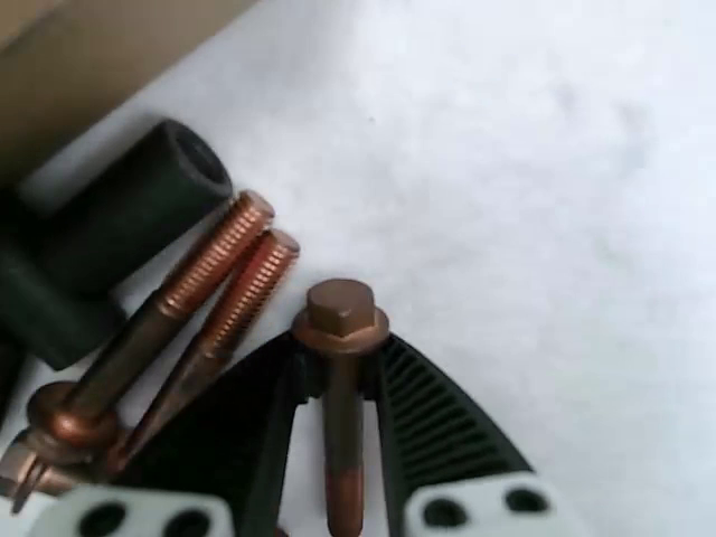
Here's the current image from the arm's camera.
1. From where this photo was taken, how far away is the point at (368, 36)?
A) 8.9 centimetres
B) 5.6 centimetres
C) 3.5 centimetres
A) 8.9 centimetres
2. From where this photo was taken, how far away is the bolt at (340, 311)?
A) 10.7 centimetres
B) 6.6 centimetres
A) 10.7 centimetres
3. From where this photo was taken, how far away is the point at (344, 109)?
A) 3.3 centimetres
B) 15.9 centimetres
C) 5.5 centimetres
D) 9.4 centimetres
D) 9.4 centimetres
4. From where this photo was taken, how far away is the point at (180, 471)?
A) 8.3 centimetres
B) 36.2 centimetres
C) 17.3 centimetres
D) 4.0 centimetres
A) 8.3 centimetres
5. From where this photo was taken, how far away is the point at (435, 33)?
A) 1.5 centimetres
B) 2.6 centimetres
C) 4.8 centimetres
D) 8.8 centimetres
D) 8.8 centimetres
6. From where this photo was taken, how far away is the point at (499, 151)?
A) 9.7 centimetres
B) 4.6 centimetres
A) 9.7 centimetres
